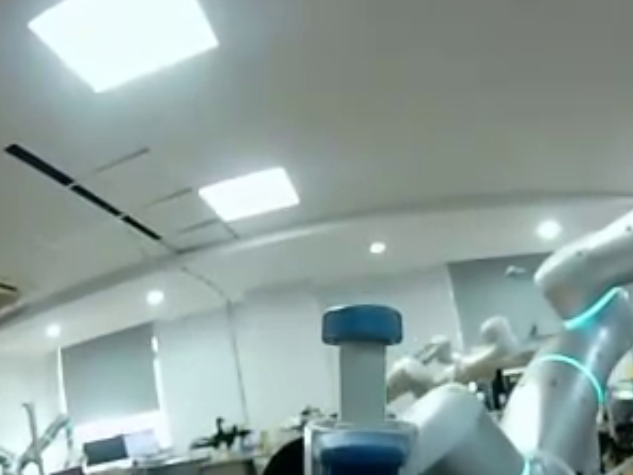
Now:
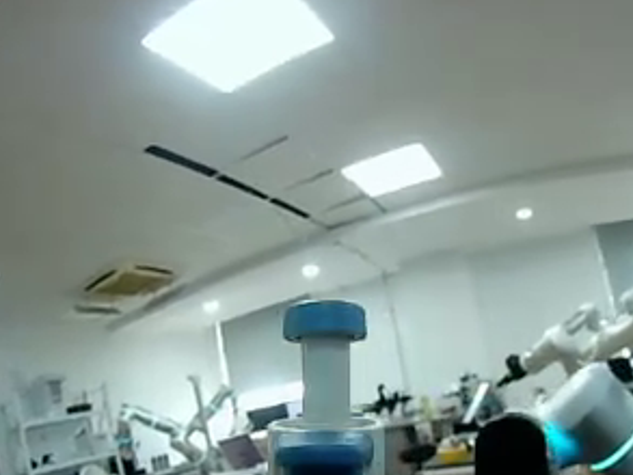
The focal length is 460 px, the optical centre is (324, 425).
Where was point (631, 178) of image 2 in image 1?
[493, 216]
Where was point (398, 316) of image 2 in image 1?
[240, 348]
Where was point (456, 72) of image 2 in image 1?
[334, 95]
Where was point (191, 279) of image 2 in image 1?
[35, 299]
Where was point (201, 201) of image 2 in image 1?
[53, 213]
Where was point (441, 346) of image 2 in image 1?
[283, 379]
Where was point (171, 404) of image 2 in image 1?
[5, 433]
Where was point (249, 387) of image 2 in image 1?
[85, 418]
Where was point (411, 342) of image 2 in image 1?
[252, 374]
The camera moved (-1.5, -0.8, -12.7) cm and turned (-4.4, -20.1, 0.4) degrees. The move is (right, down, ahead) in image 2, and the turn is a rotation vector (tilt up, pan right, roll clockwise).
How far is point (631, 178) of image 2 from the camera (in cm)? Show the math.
Same point in image 1: (493, 216)
Lens distortion: too large to triangulate
Estimated depth ≈ 291.3 cm
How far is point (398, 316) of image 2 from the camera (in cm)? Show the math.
Same point in image 1: (240, 348)
Lens distortion: small
Corrected for the turn = (240, 348) rotated by (4.4, 20.1, -0.4) degrees = (402, 311)
Disparity in y = 311 - 316 = -5 px, too small to triangulate
Estimated depth ≈ 538.5 cm
